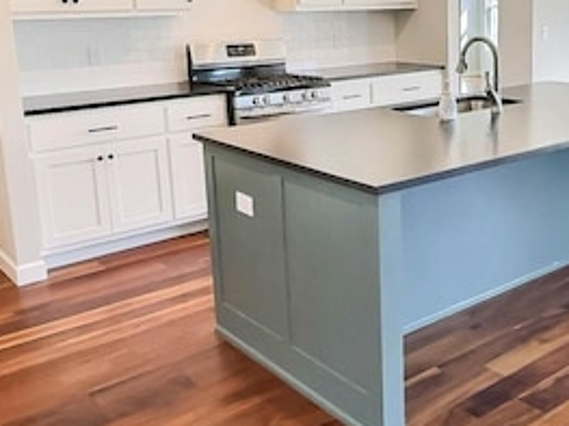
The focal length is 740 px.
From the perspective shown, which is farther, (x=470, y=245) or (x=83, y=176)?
(x=83, y=176)

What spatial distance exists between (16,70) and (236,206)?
5.46ft

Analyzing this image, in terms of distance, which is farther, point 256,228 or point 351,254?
point 256,228

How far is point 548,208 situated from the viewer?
3.72 meters

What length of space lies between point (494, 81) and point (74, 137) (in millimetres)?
2323

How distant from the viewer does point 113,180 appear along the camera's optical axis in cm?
452

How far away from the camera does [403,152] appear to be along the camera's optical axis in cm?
268

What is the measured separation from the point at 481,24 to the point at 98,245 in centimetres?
592

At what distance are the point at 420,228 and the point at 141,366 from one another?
4.22ft

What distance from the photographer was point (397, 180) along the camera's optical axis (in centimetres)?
231

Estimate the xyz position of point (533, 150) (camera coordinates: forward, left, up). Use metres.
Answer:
(2.60, -0.91, 0.23)

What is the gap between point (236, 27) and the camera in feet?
17.4

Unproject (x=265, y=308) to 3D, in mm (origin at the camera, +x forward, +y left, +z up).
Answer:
(3123, 59, -376)

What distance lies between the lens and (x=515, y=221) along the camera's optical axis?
3582 millimetres

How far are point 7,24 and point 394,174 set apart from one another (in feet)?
8.27

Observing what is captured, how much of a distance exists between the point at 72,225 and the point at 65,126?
56 centimetres

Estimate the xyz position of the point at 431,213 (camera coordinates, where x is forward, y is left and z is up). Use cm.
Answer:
(320, -65, 0)

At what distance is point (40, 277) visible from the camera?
4.37m

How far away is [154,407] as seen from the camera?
2.99 meters

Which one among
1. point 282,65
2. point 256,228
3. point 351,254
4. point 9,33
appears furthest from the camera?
point 282,65

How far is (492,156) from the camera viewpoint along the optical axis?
100.0 inches

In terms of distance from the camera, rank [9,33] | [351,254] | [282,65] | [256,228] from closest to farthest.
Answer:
[351,254]
[256,228]
[9,33]
[282,65]

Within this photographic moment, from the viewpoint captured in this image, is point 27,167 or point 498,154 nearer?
point 498,154
